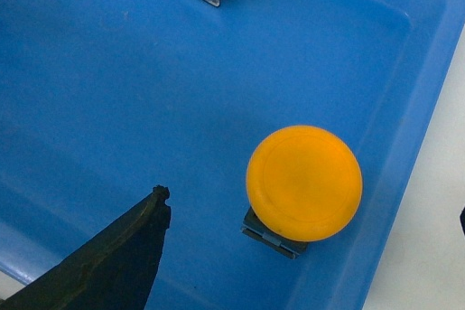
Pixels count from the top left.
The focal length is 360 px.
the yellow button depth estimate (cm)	11.8
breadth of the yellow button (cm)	3.7
